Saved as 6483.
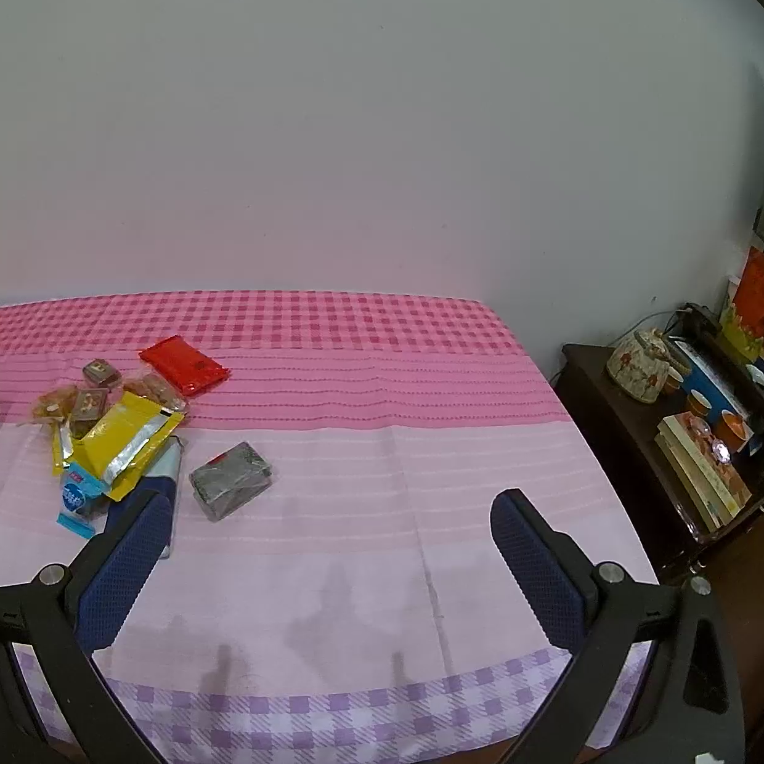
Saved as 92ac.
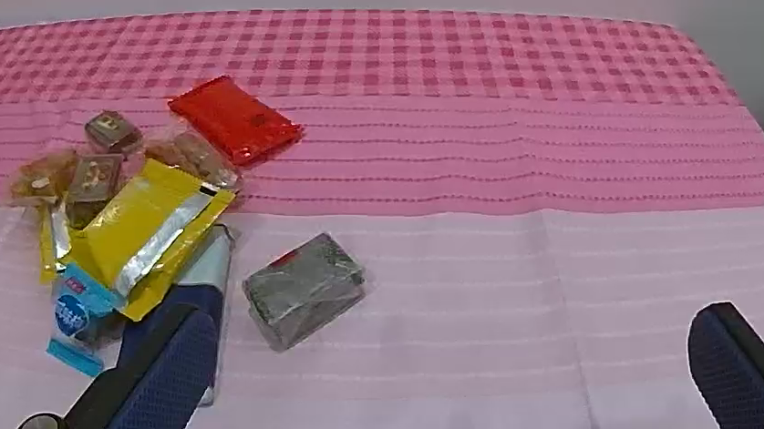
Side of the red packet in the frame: left.
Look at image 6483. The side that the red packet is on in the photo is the left.
